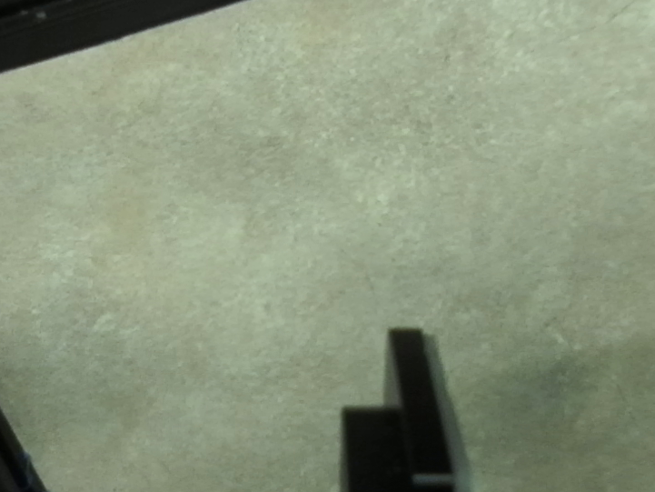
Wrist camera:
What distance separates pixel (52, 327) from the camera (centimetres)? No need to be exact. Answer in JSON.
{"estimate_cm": 25}
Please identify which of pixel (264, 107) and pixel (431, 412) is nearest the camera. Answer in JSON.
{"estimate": "pixel (431, 412)"}
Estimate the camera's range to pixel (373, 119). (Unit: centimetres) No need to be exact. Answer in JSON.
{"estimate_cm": 23}
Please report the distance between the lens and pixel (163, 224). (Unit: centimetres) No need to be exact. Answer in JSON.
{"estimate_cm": 24}
